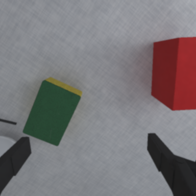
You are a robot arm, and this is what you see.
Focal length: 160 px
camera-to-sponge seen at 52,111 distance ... 26.4 cm
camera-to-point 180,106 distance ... 21.6 cm
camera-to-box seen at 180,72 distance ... 20.4 cm
